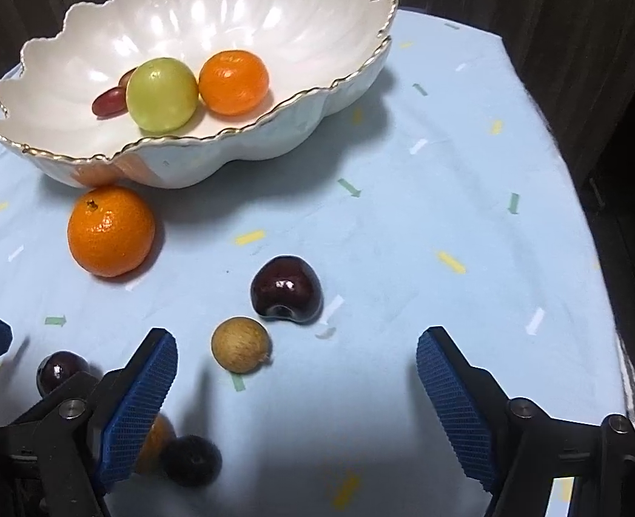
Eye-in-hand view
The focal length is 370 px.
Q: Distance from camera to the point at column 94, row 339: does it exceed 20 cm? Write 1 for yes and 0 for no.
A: 0
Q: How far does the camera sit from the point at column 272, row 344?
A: ~15.7 cm
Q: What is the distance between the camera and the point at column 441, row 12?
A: ~43.8 cm
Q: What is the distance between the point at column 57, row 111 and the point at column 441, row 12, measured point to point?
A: ~50.6 cm
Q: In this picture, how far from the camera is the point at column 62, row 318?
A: ~16.1 cm
